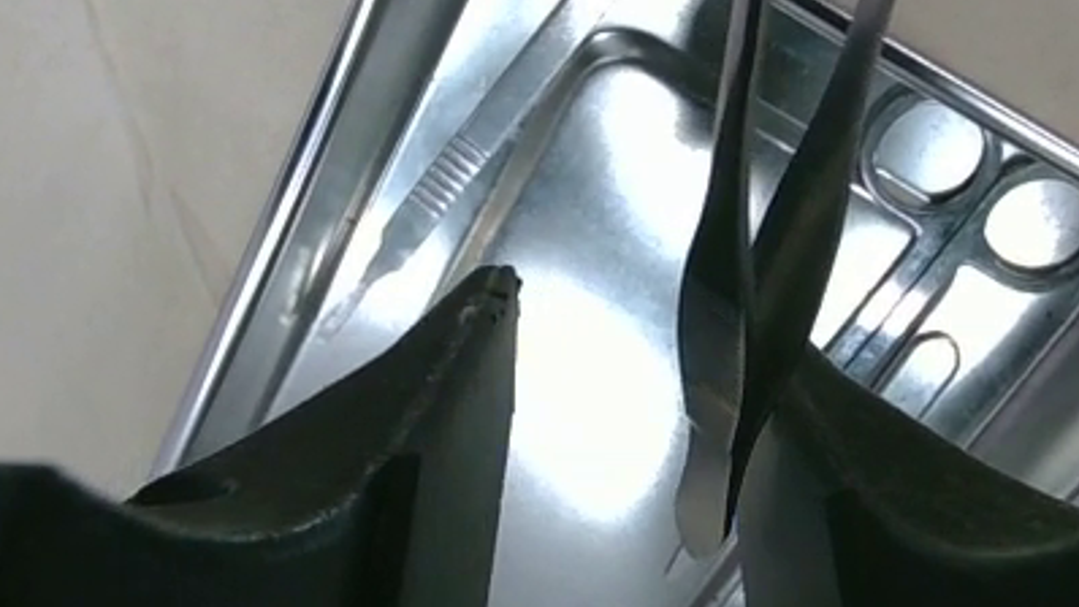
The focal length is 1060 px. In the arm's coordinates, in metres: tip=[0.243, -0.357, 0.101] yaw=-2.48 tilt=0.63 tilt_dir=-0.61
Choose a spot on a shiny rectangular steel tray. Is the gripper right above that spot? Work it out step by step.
Shiny rectangular steel tray: at (367, 12)
Where the gripper would land: (702, 161)
Gap right in the image ≈ -0.053 m
Gap up in the image ≈ 0.035 m
Image right, in the arm's axes = (cos(yaw), sin(yaw)) = (cos(-2.48), sin(-2.48)) = (-0.789, -0.614)
Image up, in the arm's axes = (-sin(yaw), cos(yaw)) = (0.614, -0.789)
Move = gap right × image right + gap up × image up = -0.053 × (-0.789, -0.614) + 0.035 × (0.614, -0.789) = (0.063, 0.005) m
Target = tip + move = (0.243, -0.357) + (0.063, 0.005) = (0.306, -0.352) m
Length of the move = √(0.063² + 0.005²) = 0.063 m
Lined up (within 0.02 m)? 0.063 ≥ 0.02, so no
